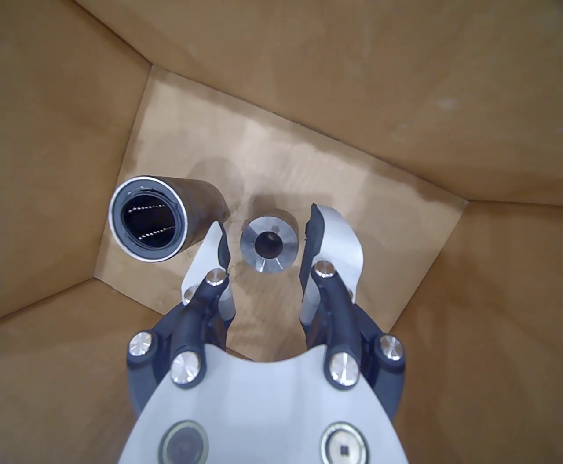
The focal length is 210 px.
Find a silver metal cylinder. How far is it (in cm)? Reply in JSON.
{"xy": [155, 216], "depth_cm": 13.3}
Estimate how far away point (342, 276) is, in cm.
8.3
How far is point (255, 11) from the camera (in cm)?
6.5
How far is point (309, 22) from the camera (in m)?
0.061
